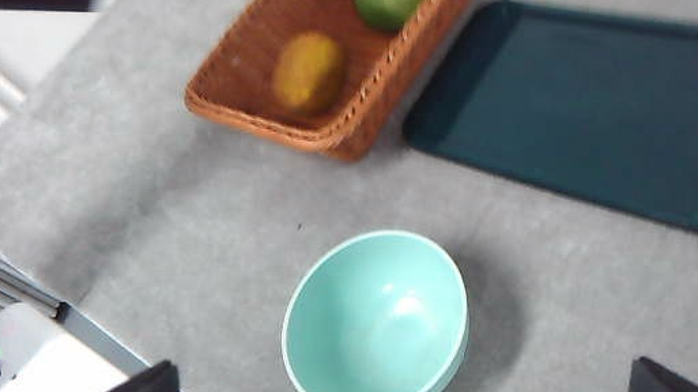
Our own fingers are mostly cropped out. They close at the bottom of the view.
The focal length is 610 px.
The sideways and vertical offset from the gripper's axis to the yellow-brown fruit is 81 millimeters to the left and 10 millimeters up.
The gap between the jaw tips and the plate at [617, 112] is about 373 millimeters.
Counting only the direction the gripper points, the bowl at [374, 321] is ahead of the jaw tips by 268 millimeters.
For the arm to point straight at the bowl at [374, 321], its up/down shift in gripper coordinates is 140 millimeters down.
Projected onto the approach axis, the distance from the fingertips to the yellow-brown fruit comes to 419 millimeters.
